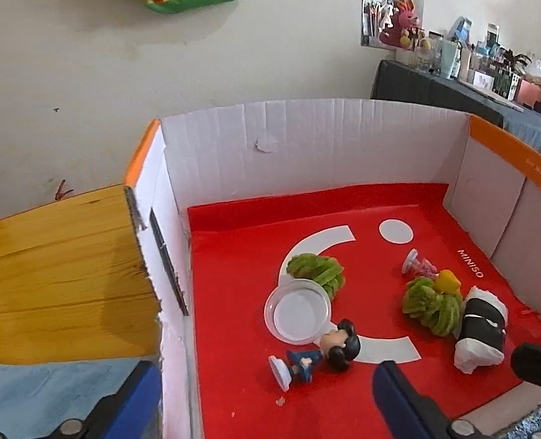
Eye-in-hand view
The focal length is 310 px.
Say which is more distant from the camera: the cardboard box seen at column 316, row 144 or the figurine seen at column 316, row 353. the cardboard box
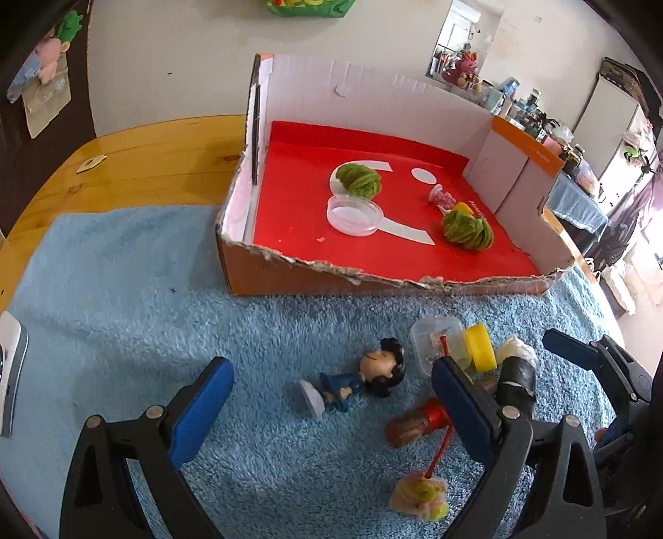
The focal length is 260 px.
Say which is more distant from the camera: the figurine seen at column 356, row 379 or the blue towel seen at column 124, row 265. the blue towel
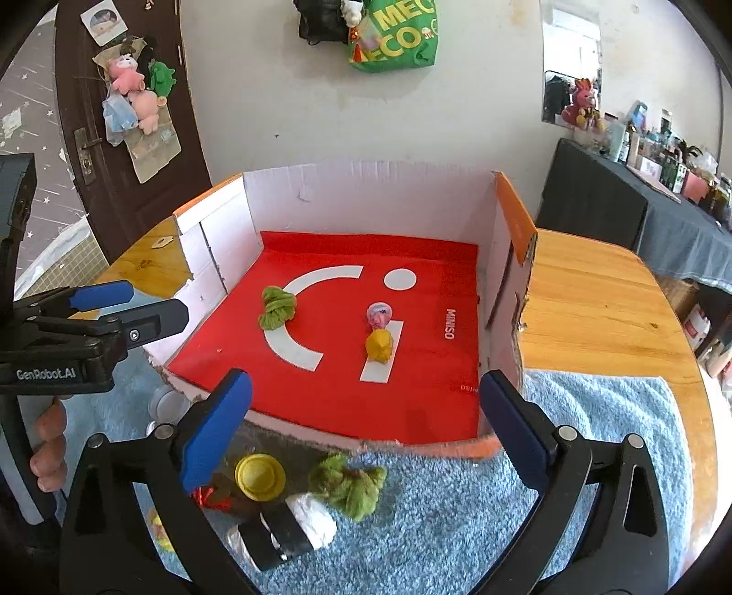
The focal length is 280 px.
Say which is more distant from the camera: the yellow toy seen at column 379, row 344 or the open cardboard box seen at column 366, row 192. the open cardboard box
